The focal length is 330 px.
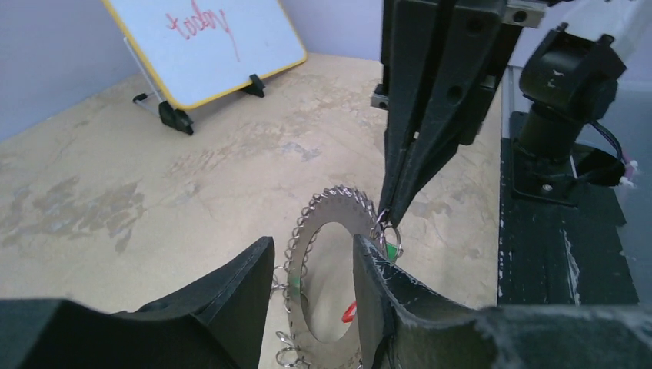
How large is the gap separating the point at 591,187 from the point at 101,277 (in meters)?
0.542

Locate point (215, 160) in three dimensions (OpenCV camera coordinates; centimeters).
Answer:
(-15.8, -3.8, 45.2)

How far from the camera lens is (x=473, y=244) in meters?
0.339

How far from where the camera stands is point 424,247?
339 millimetres

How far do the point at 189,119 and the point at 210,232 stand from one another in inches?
8.37

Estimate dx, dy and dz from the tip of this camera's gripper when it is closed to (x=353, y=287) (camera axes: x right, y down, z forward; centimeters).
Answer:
(2.8, 6.6, 15.5)

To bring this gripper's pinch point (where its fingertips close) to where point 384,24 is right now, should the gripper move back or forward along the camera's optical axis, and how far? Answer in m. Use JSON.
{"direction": "forward", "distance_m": 0.036}

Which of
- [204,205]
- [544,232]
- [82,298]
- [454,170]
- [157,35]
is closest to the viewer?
[82,298]

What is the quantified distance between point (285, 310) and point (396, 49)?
0.228 meters

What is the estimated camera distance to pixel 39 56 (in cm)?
54.6

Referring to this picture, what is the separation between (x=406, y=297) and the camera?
7.9 cm

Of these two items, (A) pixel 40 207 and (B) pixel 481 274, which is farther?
(A) pixel 40 207

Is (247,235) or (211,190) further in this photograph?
(211,190)

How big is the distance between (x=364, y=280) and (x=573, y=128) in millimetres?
408

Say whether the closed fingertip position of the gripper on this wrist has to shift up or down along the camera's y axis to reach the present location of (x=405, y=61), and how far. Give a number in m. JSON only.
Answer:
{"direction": "up", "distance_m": 0.091}

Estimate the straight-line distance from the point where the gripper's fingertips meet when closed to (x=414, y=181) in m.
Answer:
0.074

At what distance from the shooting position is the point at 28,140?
1.626 feet

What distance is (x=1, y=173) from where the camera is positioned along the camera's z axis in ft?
1.435

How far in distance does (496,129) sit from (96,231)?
54.5cm

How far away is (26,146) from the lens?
1.580ft

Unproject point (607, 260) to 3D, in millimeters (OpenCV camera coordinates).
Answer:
(263, 70, 311)

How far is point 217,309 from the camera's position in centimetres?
6.9

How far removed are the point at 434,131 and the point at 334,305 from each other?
0.598ft

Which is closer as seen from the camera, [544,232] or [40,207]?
[544,232]

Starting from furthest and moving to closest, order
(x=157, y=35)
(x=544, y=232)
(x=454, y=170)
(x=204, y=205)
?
(x=157, y=35), (x=454, y=170), (x=204, y=205), (x=544, y=232)

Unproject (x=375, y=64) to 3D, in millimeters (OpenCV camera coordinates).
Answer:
(92, -254, 682)

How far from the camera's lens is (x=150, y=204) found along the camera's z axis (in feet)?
1.276
